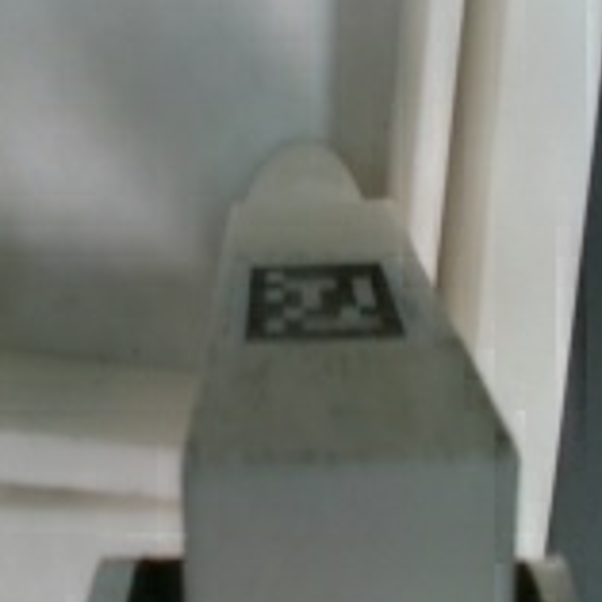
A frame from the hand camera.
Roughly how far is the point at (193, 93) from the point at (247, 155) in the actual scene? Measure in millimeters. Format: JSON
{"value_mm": 15}

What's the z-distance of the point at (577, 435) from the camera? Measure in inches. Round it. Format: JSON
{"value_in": 7}

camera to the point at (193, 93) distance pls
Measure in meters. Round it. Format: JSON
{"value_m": 0.14}

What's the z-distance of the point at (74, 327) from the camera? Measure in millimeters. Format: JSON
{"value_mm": 149}

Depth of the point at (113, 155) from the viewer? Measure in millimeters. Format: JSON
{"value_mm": 143}

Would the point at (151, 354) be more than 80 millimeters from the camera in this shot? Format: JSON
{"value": true}

